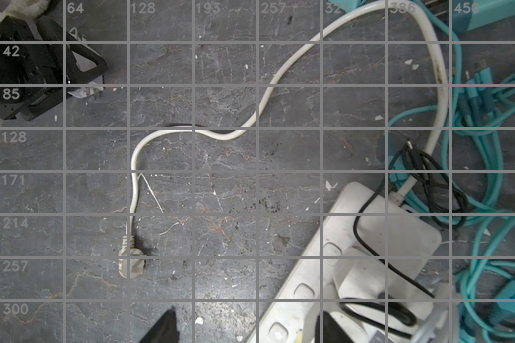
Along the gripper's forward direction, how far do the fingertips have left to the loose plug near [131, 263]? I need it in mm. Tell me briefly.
148 mm from the fingertips.
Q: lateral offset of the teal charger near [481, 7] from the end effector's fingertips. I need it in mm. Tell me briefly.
Best guess: 183 mm right.
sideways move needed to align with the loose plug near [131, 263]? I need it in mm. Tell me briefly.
Close to 139 mm left.
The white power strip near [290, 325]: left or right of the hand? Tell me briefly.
Confirmed: right.
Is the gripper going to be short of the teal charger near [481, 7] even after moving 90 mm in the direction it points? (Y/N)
Y.
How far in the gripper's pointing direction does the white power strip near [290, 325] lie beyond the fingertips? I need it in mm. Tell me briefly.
67 mm.
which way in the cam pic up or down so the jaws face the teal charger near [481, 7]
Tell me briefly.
Needs to go up.
